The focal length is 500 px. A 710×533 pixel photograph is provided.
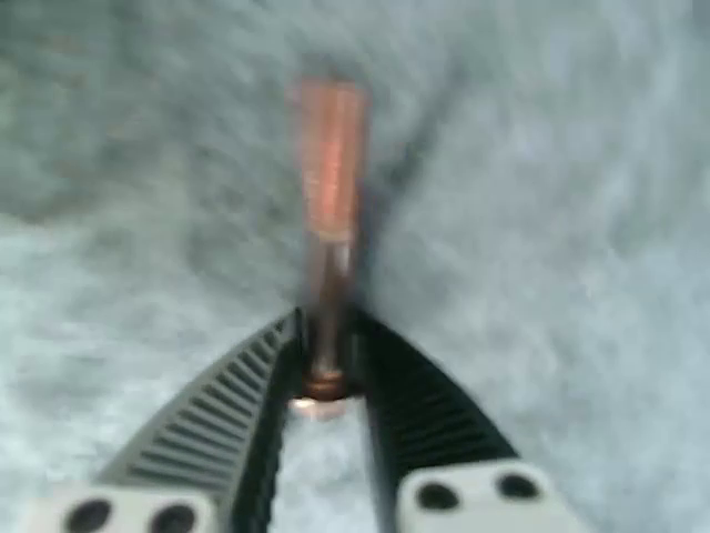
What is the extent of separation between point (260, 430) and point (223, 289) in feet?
0.15

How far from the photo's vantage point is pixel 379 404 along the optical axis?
0.314 feet

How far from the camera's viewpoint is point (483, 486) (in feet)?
0.24

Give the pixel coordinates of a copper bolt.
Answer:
[328,166]

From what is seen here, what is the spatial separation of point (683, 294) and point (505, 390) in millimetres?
51

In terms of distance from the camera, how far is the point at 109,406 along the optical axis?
14.3 centimetres

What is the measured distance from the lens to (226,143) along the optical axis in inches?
4.32

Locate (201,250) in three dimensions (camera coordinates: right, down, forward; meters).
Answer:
(-0.037, -0.005, 0.121)

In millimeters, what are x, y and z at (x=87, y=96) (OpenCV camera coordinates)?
(-56, -36, 105)

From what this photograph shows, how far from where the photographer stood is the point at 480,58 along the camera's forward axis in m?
0.10

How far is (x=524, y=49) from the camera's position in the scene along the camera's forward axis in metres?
0.10

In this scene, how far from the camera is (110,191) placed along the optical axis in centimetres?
11.4

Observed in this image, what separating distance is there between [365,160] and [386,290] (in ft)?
0.11

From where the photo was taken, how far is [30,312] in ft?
0.42

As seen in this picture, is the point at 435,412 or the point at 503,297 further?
the point at 503,297
